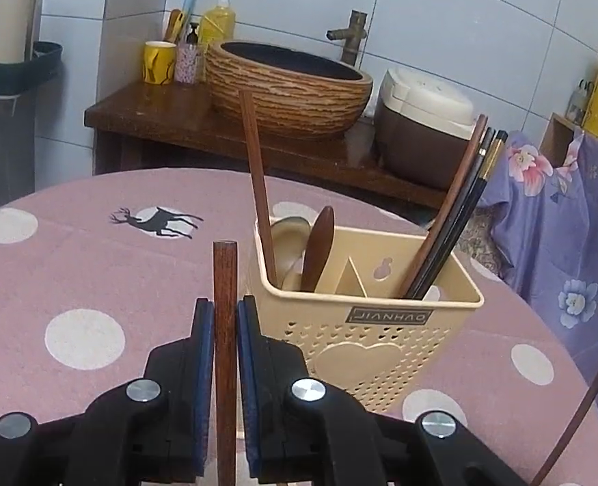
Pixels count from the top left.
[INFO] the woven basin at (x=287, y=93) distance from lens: 0.760 m
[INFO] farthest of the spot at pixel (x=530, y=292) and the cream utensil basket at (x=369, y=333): the spot at pixel (x=530, y=292)
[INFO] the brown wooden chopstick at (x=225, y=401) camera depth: 0.129 m
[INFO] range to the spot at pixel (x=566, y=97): 1.147 m
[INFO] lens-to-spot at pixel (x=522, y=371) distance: 0.430 m
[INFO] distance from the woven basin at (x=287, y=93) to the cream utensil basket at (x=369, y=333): 0.625 m
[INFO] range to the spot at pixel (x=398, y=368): 0.265 m
